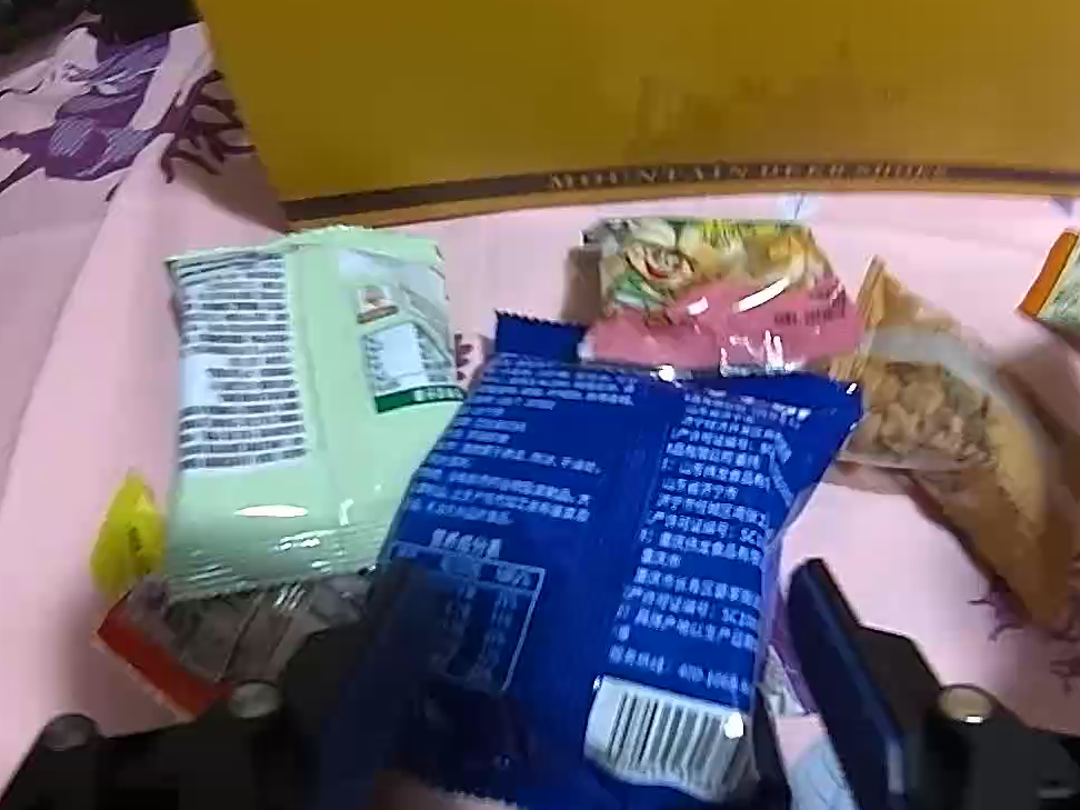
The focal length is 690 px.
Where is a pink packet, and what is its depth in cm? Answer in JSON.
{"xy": [718, 298], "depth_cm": 15.3}
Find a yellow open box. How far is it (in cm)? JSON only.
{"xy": [662, 31], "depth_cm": 16.0}
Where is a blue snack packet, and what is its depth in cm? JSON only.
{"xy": [618, 531], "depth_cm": 12.1}
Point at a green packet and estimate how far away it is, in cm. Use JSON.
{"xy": [296, 398], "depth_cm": 14.7}
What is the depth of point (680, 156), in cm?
20.3
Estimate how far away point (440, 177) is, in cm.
19.8
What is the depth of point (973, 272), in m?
0.212
